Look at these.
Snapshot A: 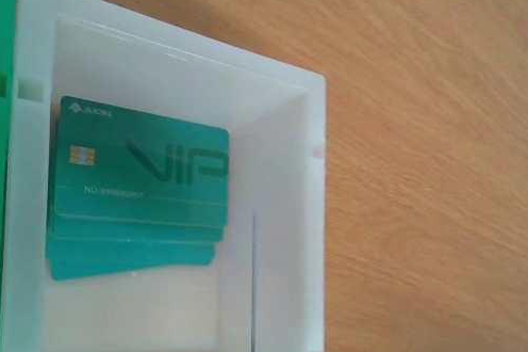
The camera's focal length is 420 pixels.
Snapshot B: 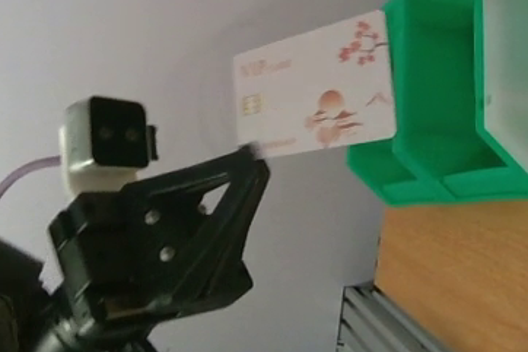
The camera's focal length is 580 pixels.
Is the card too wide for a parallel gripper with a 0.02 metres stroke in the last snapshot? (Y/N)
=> Y
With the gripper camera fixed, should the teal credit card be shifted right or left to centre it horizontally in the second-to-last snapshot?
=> right
